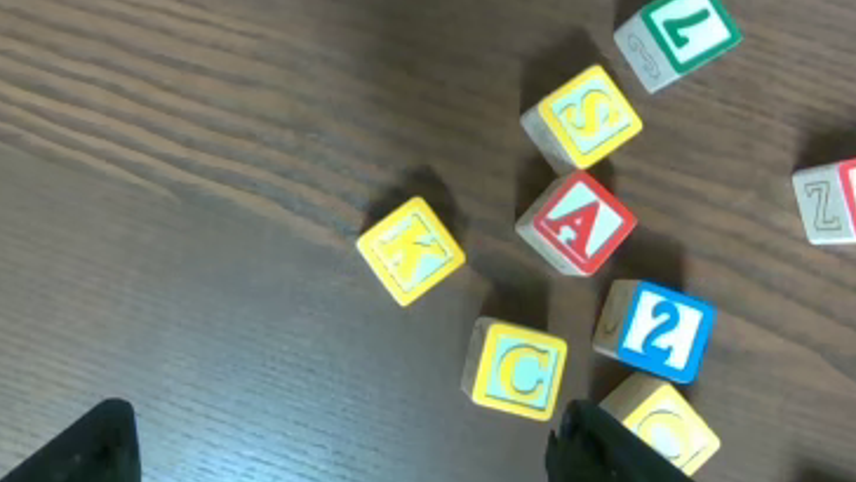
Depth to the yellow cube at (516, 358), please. 27.6cm
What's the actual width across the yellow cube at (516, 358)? 3.3cm
